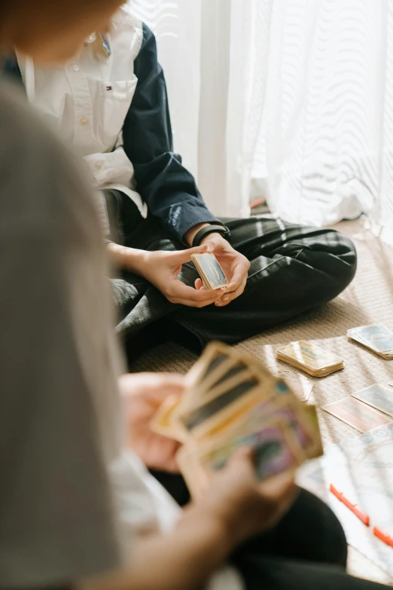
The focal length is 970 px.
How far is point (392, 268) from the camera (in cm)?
180.1
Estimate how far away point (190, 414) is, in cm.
83.7
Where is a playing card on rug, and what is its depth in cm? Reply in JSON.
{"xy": [357, 414], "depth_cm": 128.6}
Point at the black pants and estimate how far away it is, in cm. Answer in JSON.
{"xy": [264, 298], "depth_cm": 148.8}
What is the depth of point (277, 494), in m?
0.808
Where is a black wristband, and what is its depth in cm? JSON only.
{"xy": [211, 230], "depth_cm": 146.2}
